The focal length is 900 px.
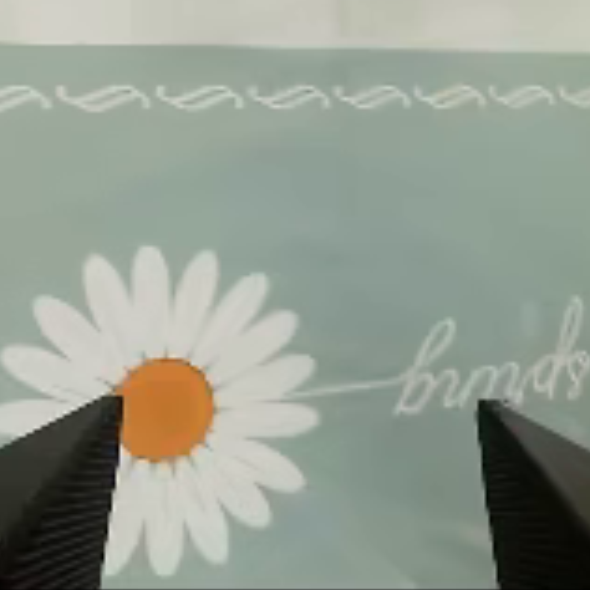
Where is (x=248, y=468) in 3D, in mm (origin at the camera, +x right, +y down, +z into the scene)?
(-18, 66, 341)

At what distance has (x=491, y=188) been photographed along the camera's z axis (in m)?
0.373

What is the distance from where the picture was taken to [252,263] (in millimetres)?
338

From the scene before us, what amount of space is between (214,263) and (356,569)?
0.136 metres

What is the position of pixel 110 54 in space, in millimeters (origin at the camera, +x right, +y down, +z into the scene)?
(-65, -85, 316)

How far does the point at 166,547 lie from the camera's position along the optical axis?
1.085 ft

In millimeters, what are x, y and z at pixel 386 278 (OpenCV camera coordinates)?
(37, -7, 358)

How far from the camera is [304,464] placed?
13.73 inches

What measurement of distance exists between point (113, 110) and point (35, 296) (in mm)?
71

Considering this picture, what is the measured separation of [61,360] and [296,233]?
0.324ft

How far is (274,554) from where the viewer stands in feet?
1.135

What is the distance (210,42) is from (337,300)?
108mm

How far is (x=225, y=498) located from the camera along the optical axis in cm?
33.8

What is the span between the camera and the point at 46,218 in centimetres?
31.1

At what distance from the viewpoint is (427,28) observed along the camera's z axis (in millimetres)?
358

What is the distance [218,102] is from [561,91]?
154 millimetres

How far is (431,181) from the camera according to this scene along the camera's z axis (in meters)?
0.363

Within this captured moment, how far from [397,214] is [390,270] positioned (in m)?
0.023
